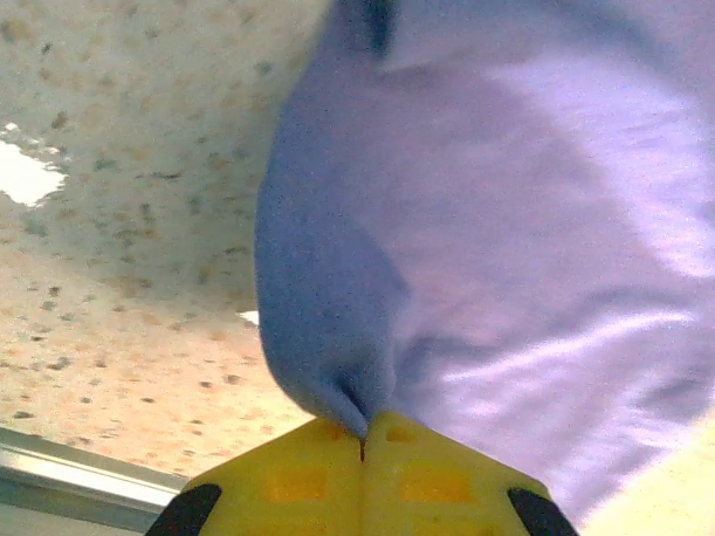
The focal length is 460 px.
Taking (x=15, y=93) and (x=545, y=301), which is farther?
(x=545, y=301)

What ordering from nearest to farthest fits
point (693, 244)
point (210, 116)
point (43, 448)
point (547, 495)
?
1. point (547, 495)
2. point (210, 116)
3. point (43, 448)
4. point (693, 244)

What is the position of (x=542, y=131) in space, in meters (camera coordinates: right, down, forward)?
(0.044, -0.033, 0.109)

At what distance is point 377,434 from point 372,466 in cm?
1.0

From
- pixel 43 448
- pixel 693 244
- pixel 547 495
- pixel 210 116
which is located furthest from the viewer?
pixel 693 244

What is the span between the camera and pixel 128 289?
3.90 inches

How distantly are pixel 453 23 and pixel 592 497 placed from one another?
0.18 m

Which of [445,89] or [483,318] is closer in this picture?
[445,89]

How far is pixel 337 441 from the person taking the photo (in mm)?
76

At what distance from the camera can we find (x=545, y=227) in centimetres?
12.2

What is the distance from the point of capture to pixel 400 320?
0.12m

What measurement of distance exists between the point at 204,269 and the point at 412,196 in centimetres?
5.1

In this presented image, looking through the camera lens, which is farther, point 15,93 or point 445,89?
point 445,89

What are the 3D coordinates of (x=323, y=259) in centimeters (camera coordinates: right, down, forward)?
(-0.8, -0.2, 10.2)

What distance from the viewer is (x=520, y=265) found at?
0.410 feet

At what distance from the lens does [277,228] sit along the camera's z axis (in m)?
0.10

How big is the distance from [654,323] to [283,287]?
0.12 metres

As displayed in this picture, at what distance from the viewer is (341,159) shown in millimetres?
99

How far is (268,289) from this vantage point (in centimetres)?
9.7

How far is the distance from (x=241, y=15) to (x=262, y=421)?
0.325ft

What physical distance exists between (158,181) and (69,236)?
0.070 feet

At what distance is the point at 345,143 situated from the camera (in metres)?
0.10

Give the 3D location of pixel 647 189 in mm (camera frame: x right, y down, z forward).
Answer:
(80, -22, 124)
